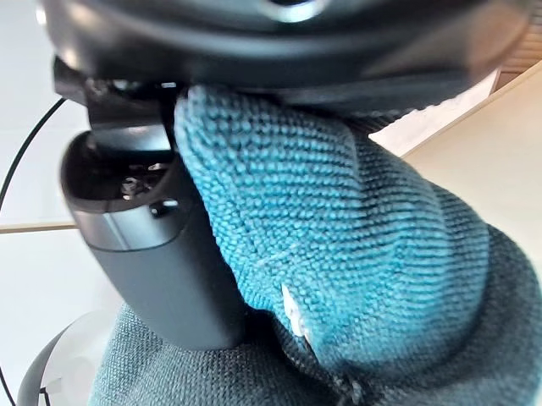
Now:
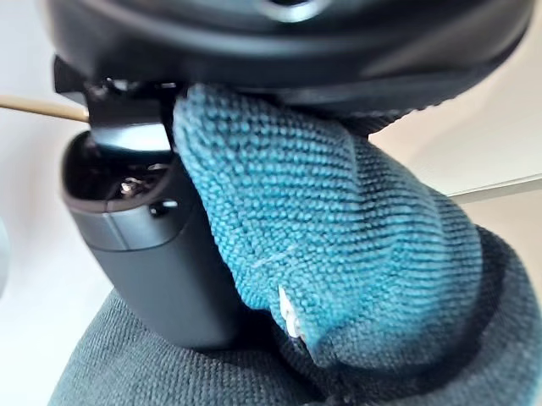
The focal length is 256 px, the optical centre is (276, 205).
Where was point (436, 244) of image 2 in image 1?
moved
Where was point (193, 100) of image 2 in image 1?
moved
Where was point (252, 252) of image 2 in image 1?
moved
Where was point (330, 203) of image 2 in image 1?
moved
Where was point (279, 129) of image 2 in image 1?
moved
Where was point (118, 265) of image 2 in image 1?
on the gripper
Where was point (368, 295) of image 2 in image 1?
moved
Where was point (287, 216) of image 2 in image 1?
moved
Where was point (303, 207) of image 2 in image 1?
moved
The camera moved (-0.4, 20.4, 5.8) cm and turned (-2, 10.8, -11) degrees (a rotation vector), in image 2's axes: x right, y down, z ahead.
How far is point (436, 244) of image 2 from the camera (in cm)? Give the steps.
Match in image 1: it moved, so can't triangulate
Estimated depth ≈ 6.0 cm
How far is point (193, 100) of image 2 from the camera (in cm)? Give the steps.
Match in image 1: it moved, so can't triangulate
Estimated depth ≈ 4.7 cm
